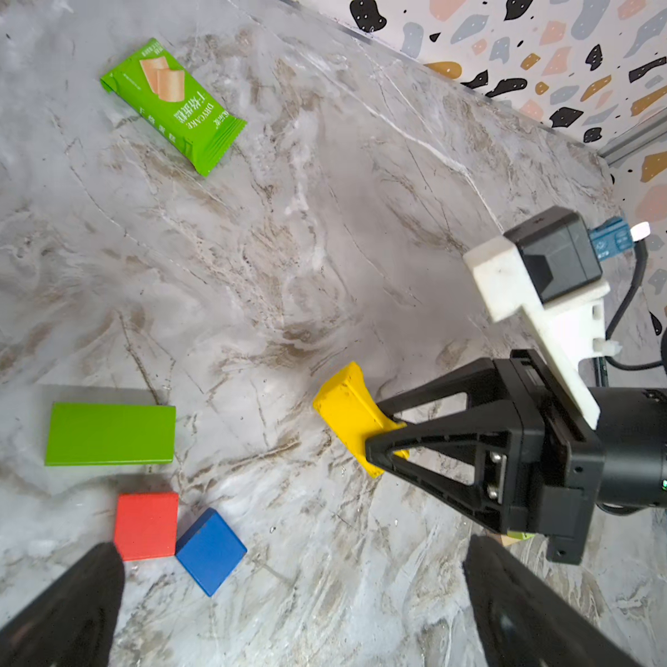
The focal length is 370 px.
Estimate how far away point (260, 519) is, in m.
0.238
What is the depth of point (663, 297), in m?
0.645
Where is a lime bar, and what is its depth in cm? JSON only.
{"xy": [97, 434], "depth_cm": 19.2}
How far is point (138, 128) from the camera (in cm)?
25.3
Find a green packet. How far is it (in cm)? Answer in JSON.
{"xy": [149, 79], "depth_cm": 25.0}
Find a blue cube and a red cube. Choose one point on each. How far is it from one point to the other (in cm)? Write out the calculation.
Blue cube: pixel (212, 549), depth ≈ 20.7 cm
Red cube: pixel (145, 524), depth ≈ 19.4 cm
Offset across the image ≈ 3.7 cm
Depth offset = 20.7 - 19.4 = 1.3 cm
Straight-line distance = sqrt(offset across the image^2 + depth offset^2) = sqrt(3.7^2 + 1.3^2) = 3.9 cm
